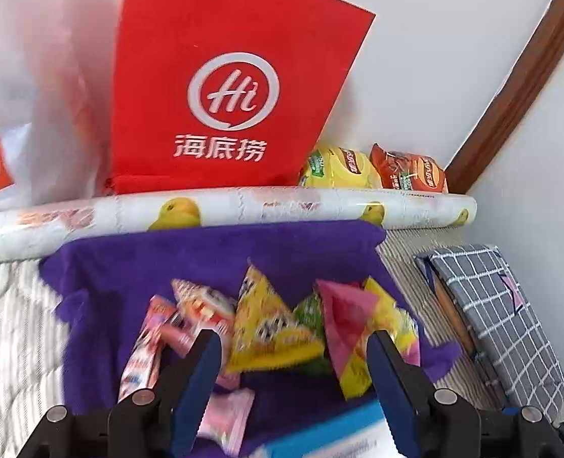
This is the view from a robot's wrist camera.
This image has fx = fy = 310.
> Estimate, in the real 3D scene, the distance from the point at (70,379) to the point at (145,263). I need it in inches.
About 5.5 inches
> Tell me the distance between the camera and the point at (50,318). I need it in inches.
About 8.6 inches
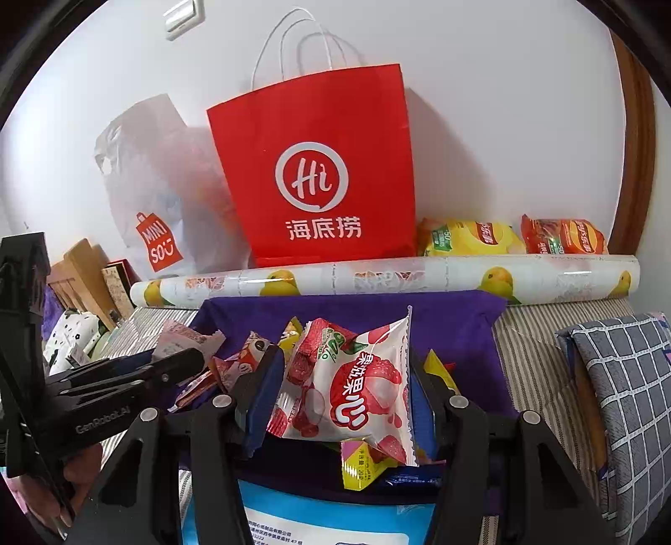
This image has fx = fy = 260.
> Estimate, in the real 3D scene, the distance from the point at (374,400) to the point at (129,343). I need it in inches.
About 17.1 inches
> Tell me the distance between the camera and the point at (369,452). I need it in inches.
About 5.3 inches
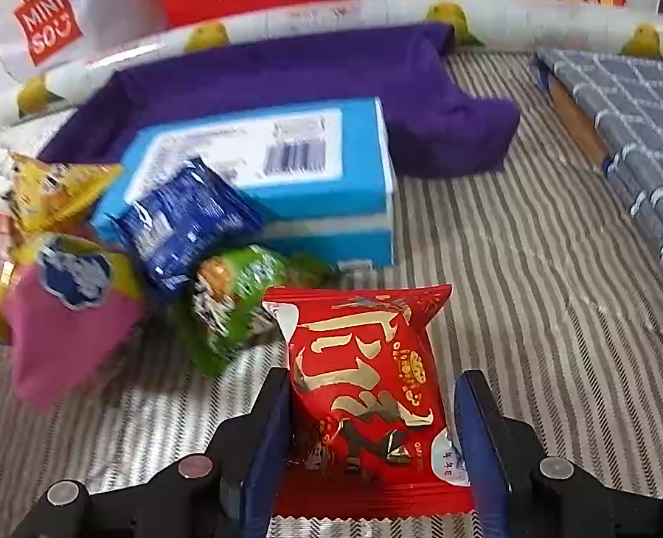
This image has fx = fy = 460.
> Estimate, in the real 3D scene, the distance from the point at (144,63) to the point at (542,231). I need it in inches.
About 17.0 inches
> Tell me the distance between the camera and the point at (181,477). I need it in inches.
About 2.9 inches
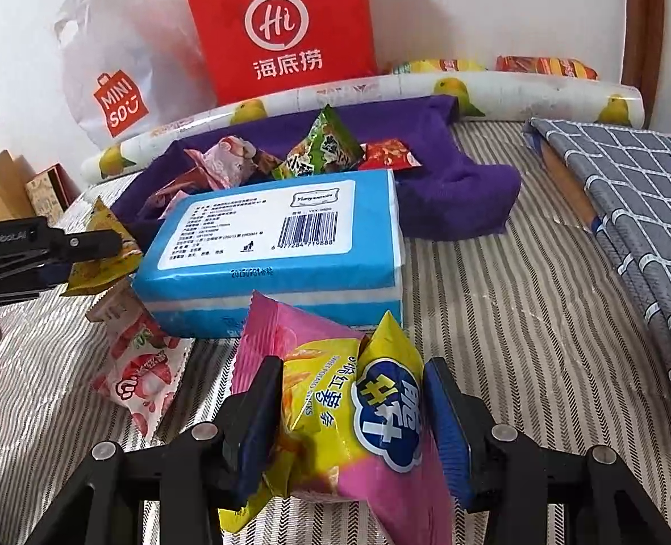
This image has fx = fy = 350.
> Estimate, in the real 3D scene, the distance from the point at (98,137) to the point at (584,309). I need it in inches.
About 26.4 inches
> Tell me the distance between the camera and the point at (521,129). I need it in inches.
About 13.0 inches
